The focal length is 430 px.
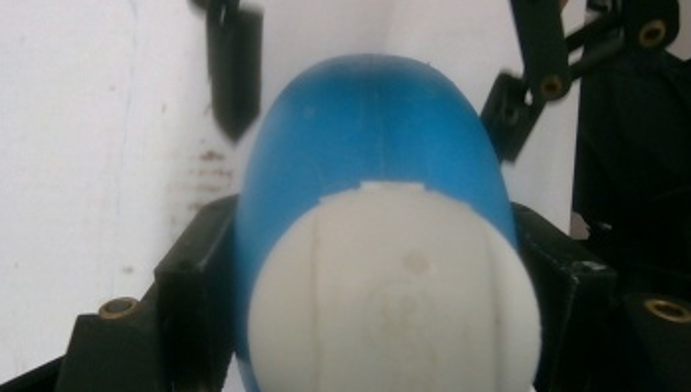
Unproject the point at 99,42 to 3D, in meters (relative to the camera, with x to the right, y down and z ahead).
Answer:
(-0.170, -0.106, 0.290)

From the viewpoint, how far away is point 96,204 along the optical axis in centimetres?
28.2

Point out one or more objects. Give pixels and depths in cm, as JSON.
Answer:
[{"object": "white cap", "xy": [391, 309], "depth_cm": 5.6}]

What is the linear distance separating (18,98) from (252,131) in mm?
167

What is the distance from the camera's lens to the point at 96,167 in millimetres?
284

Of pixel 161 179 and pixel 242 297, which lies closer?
pixel 242 297

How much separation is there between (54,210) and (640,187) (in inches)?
19.54

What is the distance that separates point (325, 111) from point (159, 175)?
0.776 feet

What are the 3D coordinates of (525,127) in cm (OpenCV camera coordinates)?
(5.1, -1.9, 12.6)

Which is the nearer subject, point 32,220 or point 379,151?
point 379,151

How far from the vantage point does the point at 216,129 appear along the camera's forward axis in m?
0.29

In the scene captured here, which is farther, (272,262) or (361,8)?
(361,8)

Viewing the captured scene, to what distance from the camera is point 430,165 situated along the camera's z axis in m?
0.07

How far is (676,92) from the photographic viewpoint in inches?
16.03

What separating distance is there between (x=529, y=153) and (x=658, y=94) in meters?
0.21

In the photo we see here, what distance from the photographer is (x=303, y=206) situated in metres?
0.07

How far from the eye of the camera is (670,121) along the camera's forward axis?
0.40 meters

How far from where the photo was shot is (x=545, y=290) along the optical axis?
0.263ft
